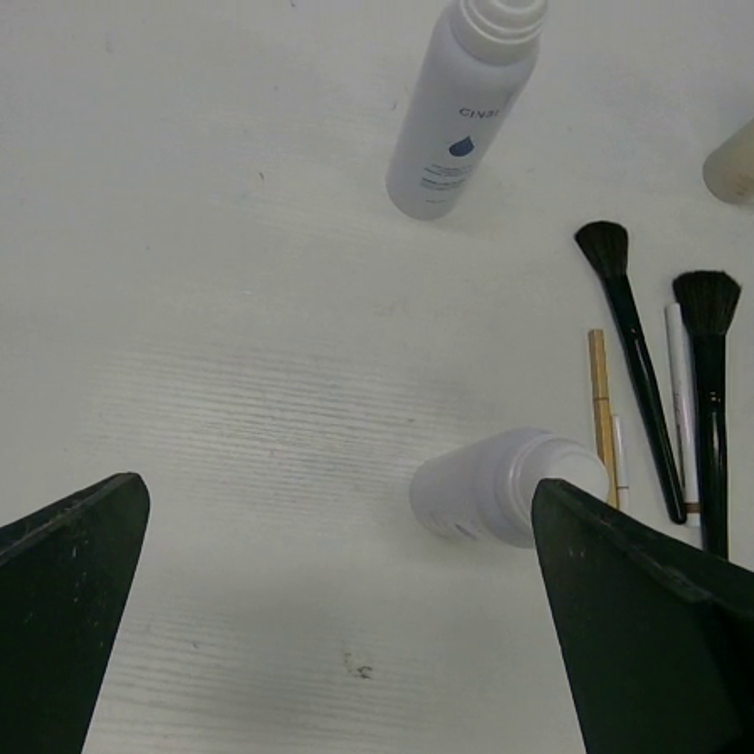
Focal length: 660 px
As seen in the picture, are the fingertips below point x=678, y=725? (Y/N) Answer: N.
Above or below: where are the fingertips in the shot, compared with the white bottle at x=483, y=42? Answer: Below.
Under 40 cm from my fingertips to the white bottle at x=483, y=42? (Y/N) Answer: Y.
